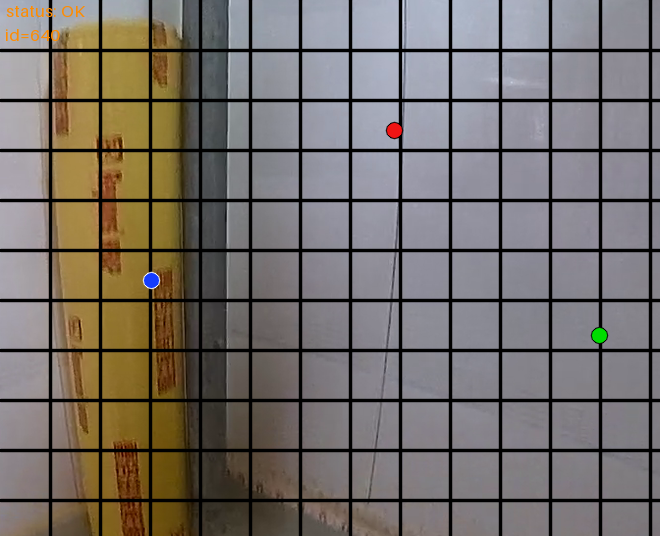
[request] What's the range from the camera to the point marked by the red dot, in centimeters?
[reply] 45.2cm from the camera.
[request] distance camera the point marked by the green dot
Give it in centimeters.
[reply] Roughly 38.5cm from the viewpoint.
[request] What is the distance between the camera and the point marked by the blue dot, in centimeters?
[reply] The camera is 40.9cm from the point marked by the blue dot.
